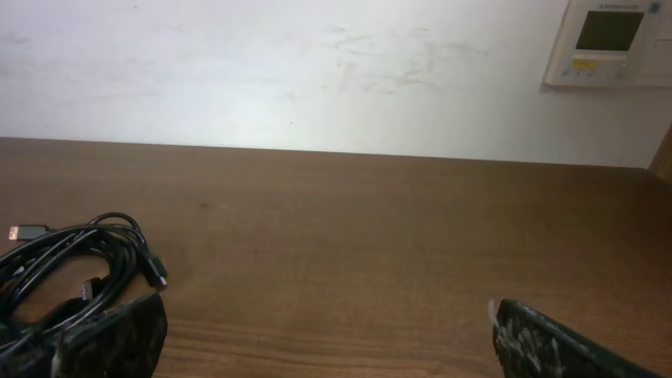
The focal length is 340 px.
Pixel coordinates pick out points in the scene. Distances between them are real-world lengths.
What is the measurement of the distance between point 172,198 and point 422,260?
34.1 cm

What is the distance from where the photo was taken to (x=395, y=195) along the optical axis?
1.636 ft

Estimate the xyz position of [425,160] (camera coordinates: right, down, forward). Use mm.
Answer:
(168, -51, 617)

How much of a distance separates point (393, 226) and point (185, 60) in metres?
0.435

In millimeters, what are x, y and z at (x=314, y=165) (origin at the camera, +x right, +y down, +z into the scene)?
(-31, -39, 578)

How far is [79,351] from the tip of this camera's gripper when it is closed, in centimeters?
5.7

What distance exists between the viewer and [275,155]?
0.607m

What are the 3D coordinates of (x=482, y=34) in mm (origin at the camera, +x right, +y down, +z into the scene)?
(232, -240, 526)

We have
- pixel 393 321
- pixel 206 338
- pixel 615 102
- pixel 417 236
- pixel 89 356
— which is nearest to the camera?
pixel 89 356

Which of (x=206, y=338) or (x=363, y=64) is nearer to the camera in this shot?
(x=206, y=338)

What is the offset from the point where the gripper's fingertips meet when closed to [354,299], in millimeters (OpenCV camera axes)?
(21, 71, 229)

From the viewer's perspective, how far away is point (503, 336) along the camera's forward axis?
89 mm

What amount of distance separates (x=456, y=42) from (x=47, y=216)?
2.040ft

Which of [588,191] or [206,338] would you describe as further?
[588,191]

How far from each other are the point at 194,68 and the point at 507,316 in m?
0.604

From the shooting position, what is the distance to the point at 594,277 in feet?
1.184

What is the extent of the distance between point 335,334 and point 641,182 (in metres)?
0.609

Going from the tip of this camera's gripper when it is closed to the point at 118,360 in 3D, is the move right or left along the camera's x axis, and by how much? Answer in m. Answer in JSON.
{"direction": "left", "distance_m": 0.047}

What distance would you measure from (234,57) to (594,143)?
64.5cm

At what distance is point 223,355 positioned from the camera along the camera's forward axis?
0.881ft

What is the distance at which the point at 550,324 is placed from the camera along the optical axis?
7.3cm

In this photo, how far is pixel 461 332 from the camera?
29.6cm

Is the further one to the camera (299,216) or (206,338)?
(299,216)

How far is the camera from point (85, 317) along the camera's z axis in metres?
0.270

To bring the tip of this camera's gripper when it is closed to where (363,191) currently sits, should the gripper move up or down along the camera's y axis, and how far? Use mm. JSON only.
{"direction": "up", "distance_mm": 30}

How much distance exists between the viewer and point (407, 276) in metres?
0.353

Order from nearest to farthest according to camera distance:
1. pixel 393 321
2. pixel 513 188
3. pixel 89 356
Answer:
pixel 89 356 → pixel 393 321 → pixel 513 188
